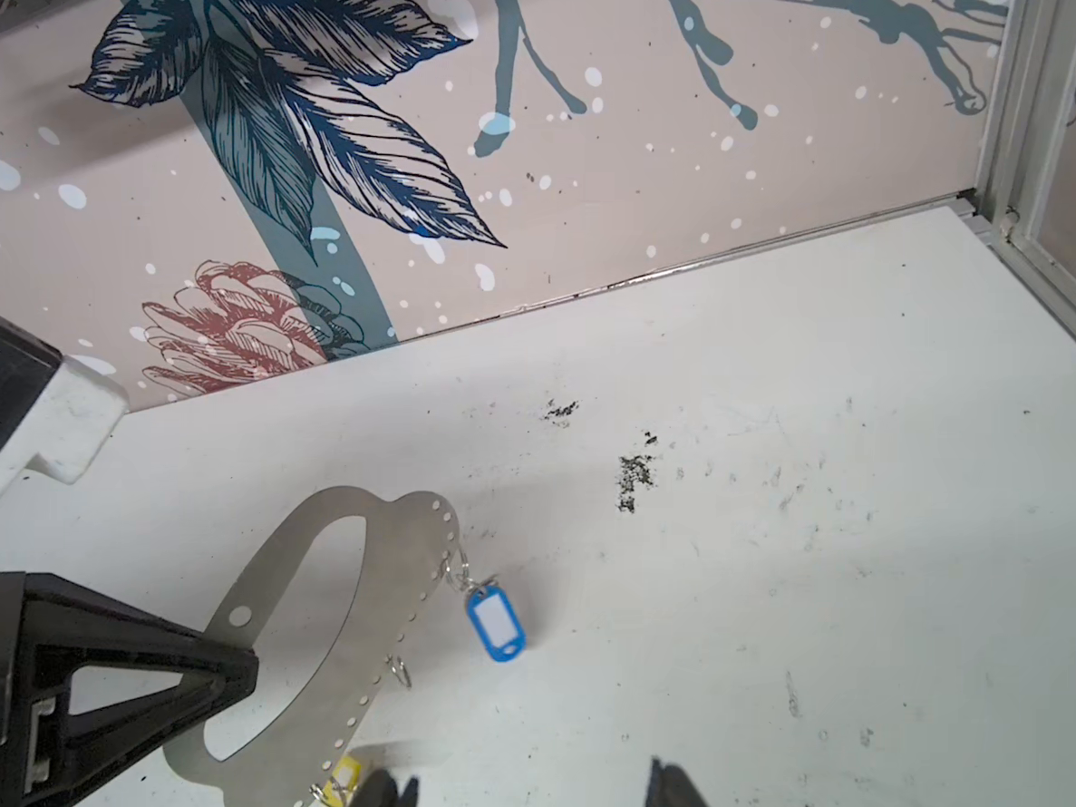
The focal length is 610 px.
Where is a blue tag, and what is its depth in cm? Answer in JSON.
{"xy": [488, 604], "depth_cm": 34.8}
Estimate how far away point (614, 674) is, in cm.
33.1
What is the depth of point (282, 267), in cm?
61.6
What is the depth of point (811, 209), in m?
0.552
